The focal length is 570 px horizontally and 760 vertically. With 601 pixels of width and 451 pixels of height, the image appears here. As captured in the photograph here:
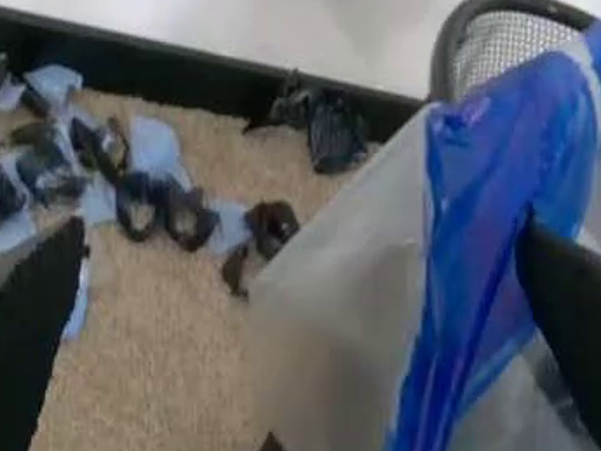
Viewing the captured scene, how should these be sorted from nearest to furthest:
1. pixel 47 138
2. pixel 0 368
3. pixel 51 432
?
pixel 0 368, pixel 51 432, pixel 47 138

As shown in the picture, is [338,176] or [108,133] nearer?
[108,133]

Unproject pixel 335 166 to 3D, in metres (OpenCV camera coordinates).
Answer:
(0.036, -0.047, 0.599)

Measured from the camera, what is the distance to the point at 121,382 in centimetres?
39.8

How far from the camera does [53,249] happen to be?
0.355ft

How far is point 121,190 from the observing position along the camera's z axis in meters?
0.464

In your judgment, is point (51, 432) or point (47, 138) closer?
point (51, 432)

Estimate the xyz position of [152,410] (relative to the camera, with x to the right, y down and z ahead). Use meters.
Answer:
(-0.106, 0.099, 0.397)

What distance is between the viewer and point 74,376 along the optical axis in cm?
38.6

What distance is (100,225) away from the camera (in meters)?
0.454

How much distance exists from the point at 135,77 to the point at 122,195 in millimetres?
109

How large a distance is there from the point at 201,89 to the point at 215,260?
145 mm

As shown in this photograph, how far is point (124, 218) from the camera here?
46.0cm

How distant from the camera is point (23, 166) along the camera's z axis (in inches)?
17.64

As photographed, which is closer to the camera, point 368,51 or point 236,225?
point 236,225

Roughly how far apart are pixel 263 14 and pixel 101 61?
0.506ft

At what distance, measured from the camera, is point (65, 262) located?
113 millimetres

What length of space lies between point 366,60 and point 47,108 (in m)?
0.313

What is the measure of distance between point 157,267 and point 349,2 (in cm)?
26.2

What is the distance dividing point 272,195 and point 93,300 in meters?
0.196

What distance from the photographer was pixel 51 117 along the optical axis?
47.9cm

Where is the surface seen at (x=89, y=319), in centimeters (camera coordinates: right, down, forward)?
(-15.8, 5.3, 41.1)

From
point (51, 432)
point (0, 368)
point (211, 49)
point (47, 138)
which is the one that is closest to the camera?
point (0, 368)
